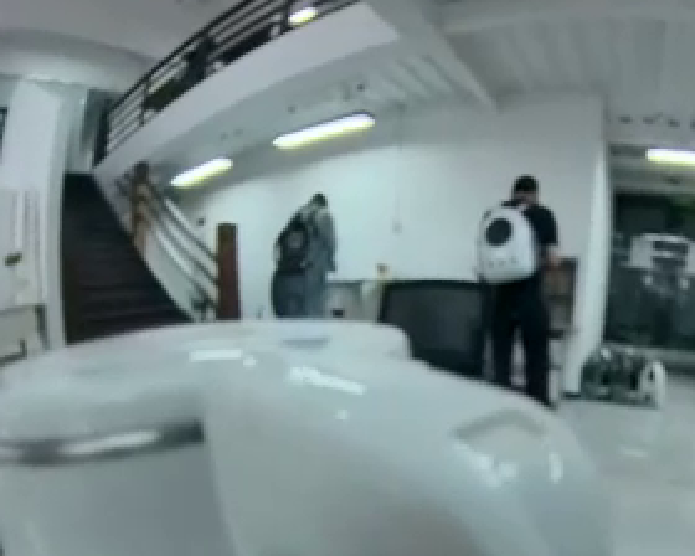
**I'd like to know the distance between the spot at pixel (639, 284) and the spot at pixel (348, 165).
(A) 13.4 ft (B) 32.3 ft (C) 20.8 ft (D) 50.2 ft**
A

**I'd like to know the distance between the spot at pixel (626, 512) and the spot at pixel (691, 132).
(A) 21.1 ft (B) 7.3 ft (C) 12.4 ft**
C

**I'd like to know the distance between the spot at pixel (676, 333) and the spot at pixel (281, 246).
(A) 27.8 ft (B) 16.5 ft (C) 47.1 ft**
B

**Taking 30 ft as the threshold, is the spot at pixel (522, 90) beyond it from the camera?
(A) No (B) Yes**
A

**Checking: how far is the spot at pixel (626, 512) from my camera right now?
(A) 12.7 ft (B) 1.8 ft (C) 3.5 ft (D) 6.7 ft**
C

**Tell me the distance from the camera to the spot at pixel (639, 284).
(A) 31.2 ft (B) 21.0 ft (C) 14.2 ft**
C

